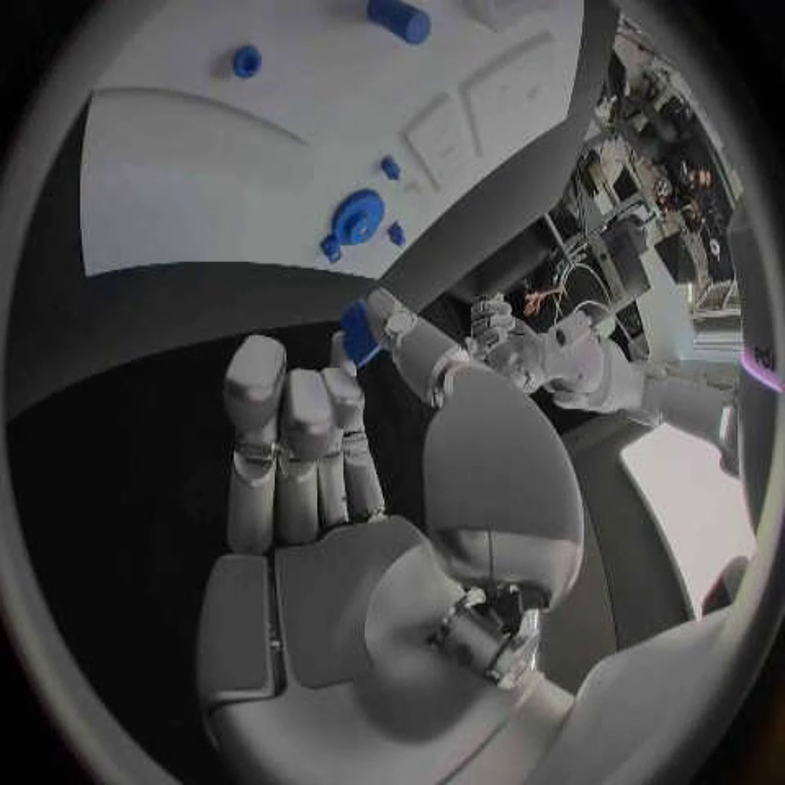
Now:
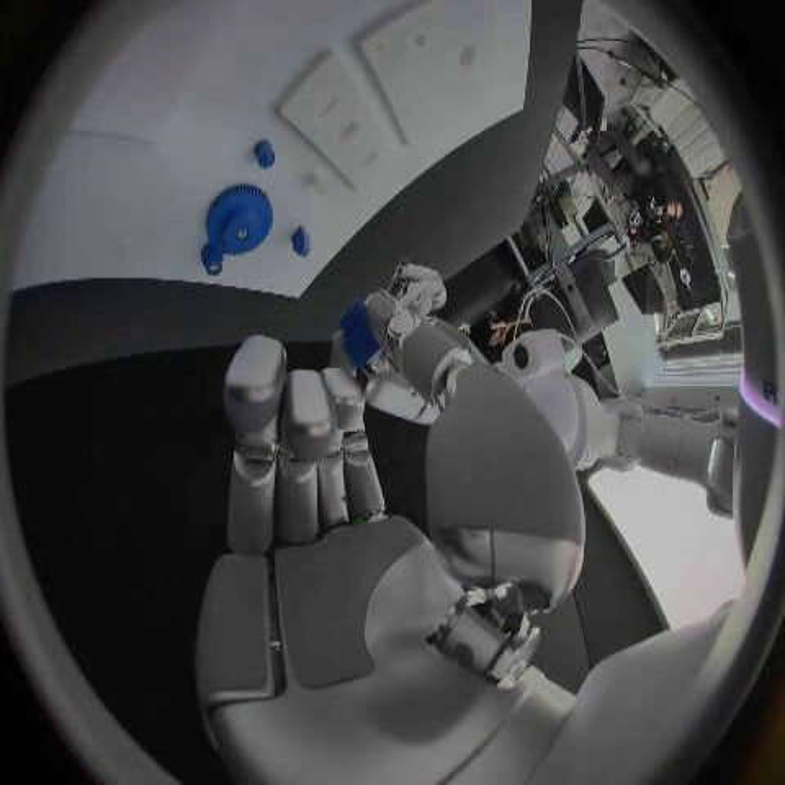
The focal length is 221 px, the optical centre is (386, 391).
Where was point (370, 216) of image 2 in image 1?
[444, 211]
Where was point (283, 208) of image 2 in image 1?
[391, 208]
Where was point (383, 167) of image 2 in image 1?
[462, 175]
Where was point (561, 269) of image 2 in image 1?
[594, 238]
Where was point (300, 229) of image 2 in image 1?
[395, 224]
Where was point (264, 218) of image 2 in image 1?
[378, 216]
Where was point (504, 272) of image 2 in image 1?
[538, 241]
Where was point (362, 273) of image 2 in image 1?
[427, 256]
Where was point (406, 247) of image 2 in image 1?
[464, 232]
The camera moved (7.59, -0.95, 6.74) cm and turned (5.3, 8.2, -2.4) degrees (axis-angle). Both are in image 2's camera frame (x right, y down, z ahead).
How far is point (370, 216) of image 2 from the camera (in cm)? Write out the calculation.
Same point in image 1: (444, 211)
Lens distortion: too large to triangulate
Depth by eye: about 25.2 cm
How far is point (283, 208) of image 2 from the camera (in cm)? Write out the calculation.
Same point in image 1: (391, 208)
Lens distortion: too large to triangulate
Depth by eye: about 17.3 cm
